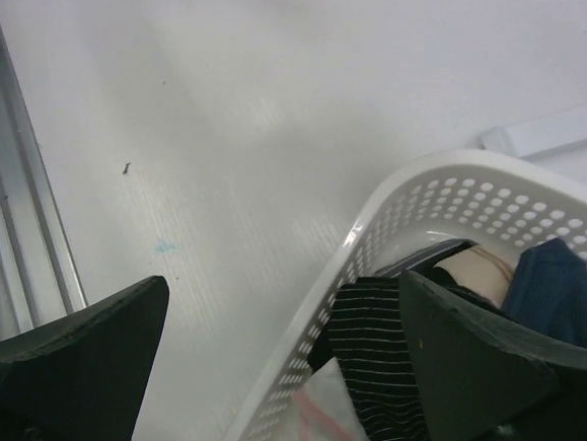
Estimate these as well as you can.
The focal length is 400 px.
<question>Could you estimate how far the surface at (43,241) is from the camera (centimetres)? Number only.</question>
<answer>35.5</answer>
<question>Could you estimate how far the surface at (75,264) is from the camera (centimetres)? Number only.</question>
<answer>34.6</answer>
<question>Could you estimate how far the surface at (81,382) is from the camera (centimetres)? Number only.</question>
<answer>8.9</answer>
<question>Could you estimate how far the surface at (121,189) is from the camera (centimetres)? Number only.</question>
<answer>36.3</answer>
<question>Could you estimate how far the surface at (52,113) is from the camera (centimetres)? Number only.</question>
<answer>39.3</answer>
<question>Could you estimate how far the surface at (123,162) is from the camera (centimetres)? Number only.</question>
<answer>37.0</answer>
